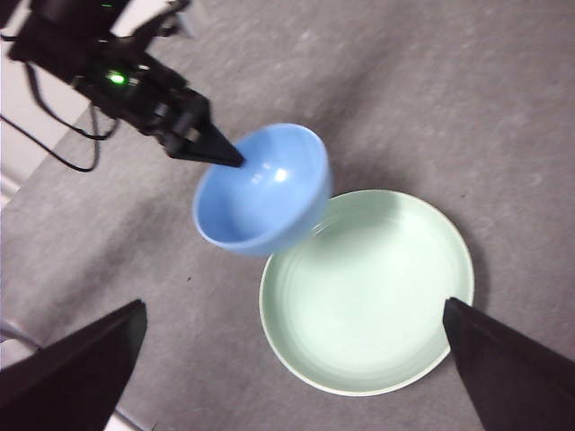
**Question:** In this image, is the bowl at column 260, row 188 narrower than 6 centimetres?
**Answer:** no

